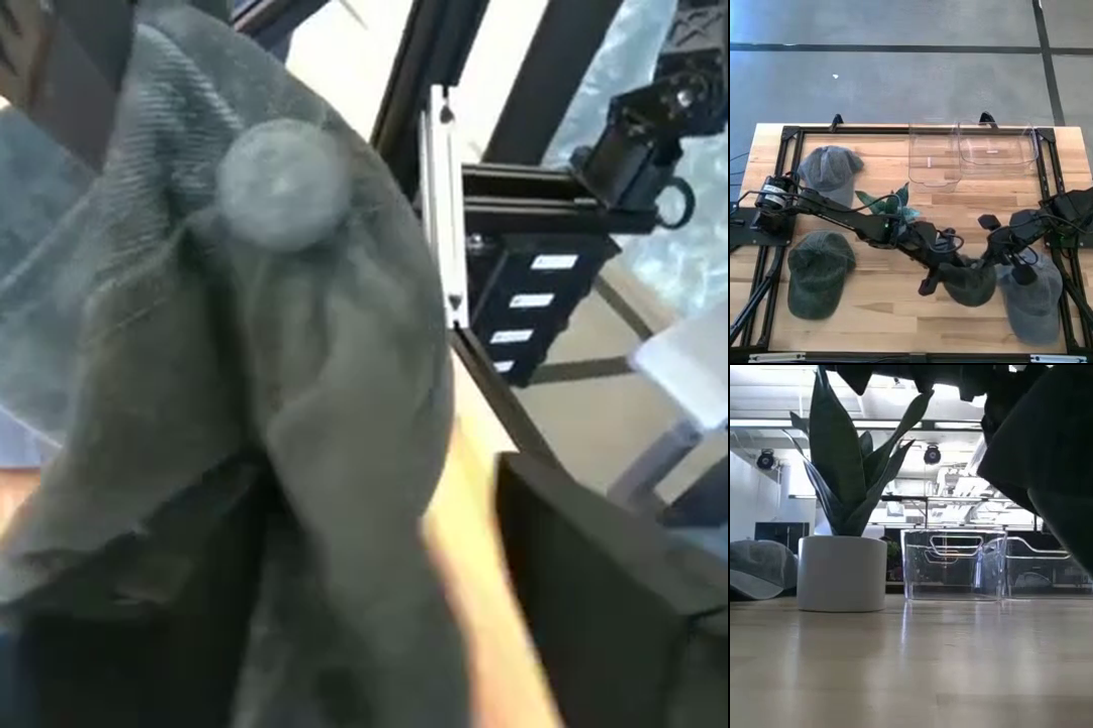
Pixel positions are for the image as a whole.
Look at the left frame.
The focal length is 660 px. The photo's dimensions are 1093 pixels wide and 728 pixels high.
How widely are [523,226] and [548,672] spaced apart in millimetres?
516

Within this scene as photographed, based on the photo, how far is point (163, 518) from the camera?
76mm

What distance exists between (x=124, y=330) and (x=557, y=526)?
65mm

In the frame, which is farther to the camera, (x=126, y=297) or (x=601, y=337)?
(x=601, y=337)

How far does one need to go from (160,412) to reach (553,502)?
5.7 centimetres

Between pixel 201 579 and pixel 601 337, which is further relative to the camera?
pixel 601 337

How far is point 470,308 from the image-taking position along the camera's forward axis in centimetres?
60.8

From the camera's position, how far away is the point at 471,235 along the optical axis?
557mm

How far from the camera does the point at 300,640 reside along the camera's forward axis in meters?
0.096

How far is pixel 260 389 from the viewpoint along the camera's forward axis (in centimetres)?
9.6

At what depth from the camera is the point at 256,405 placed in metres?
0.097

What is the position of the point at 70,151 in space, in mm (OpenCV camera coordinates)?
(-48, -35, 104)

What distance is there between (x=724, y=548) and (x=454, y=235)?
414 mm

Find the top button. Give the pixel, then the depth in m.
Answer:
(278, 180), 0.089 m

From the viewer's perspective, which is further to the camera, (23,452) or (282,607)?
(23,452)

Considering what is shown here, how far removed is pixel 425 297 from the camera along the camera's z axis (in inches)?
3.76

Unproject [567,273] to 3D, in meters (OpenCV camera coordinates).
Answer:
(0.187, -0.083, 0.612)

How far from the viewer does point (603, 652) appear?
7.5cm
